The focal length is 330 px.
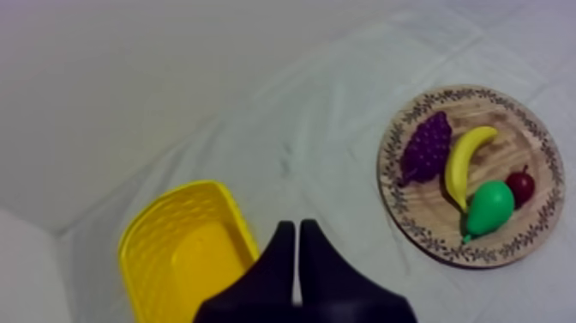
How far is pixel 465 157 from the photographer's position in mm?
448

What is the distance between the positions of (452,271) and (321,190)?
240mm

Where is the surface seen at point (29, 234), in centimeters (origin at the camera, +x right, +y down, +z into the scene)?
(-54.6, 14.9, 53.2)

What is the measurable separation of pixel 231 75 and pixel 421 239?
0.445m

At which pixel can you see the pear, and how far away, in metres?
[489, 206], 0.385 metres

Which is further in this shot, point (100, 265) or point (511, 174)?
point (100, 265)

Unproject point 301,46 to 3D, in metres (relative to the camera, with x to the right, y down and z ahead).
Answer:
(0.028, -0.241, 0.654)

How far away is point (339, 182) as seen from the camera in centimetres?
52.6

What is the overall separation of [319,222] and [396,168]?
5.75 inches

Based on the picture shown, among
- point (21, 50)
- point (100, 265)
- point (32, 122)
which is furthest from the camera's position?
point (100, 265)

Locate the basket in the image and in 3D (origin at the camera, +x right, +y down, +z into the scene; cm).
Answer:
[184, 254], at (-17.3, 15.1, 52.4)

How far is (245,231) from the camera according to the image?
0.398m

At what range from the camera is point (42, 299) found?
1.523 ft

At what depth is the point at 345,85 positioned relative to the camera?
621mm

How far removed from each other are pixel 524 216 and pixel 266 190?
0.422 metres

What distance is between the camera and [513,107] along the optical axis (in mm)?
490

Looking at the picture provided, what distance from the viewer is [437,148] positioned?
456 millimetres

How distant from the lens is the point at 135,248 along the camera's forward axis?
0.454 meters

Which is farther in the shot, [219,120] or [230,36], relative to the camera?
[219,120]
